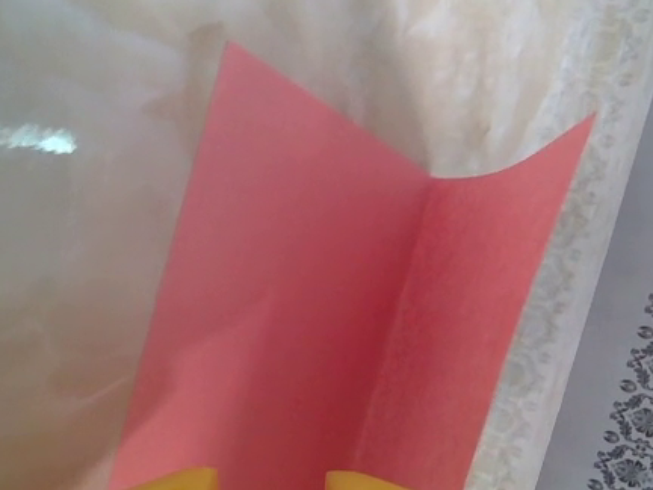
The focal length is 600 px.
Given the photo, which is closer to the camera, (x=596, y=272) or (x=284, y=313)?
(x=284, y=313)

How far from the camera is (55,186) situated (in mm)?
77

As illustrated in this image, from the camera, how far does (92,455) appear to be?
3.69 inches

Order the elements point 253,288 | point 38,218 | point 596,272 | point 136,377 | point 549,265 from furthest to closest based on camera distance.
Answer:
point 596,272, point 549,265, point 253,288, point 136,377, point 38,218

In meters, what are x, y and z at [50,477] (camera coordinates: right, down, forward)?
(-0.043, 0.036, 0.087)

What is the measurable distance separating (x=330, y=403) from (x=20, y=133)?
0.377 ft

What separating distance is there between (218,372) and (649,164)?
2.013ft

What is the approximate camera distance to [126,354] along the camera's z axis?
0.311ft

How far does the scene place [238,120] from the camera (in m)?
0.104

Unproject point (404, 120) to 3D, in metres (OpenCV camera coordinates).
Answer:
(0.020, -0.032, 0.158)

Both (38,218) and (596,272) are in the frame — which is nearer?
(38,218)

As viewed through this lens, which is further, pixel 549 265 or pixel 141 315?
pixel 549 265

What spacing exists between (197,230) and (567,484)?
70.9cm

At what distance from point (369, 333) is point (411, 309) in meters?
0.016

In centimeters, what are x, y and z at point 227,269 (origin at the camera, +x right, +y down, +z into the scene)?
(-1.9, 0.5, 11.2)

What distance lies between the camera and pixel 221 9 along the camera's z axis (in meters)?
0.095

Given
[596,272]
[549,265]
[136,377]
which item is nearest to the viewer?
[136,377]

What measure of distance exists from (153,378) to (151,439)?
0.042ft

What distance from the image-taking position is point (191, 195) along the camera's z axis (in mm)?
99

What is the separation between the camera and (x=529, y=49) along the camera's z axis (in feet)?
0.742

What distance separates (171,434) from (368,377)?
3.19 inches

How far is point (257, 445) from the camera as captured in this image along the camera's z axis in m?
0.137

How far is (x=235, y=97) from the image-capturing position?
0.102m
